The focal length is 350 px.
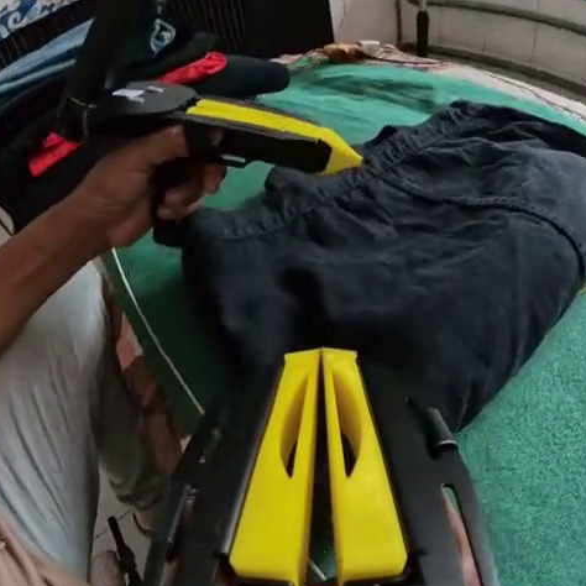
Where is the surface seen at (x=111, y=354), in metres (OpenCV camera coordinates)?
(-0.227, 0.067, 0.398)

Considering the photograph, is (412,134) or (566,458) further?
(412,134)

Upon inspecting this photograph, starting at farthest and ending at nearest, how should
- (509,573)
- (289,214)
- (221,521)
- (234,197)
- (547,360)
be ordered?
(234,197) → (289,214) → (547,360) → (509,573) → (221,521)

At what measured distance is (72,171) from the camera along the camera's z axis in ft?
1.77

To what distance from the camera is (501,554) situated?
5.91 inches

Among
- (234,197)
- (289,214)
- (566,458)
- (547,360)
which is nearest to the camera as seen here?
(566,458)

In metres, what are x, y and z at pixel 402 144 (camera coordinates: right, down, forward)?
(0.147, -0.213, 0.457)

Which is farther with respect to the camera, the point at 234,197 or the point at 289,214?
the point at 234,197

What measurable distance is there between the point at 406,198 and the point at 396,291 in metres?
0.16

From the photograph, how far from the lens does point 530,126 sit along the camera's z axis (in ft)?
1.41

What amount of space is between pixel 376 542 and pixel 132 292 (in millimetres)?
401

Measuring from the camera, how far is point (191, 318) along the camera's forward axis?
1.115 feet

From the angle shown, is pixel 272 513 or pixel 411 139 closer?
pixel 272 513

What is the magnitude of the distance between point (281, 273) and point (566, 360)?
27.1 cm

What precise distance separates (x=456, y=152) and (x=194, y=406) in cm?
44.5

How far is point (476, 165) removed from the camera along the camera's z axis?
0.41 meters

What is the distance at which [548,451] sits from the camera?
18.7cm

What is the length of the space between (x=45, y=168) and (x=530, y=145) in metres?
0.75

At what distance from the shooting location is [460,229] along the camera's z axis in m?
0.34

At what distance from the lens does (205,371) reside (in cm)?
29.5

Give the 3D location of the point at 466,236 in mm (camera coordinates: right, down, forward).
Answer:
(172, -62, 323)

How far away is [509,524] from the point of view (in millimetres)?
162

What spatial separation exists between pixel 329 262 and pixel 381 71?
2.495 ft
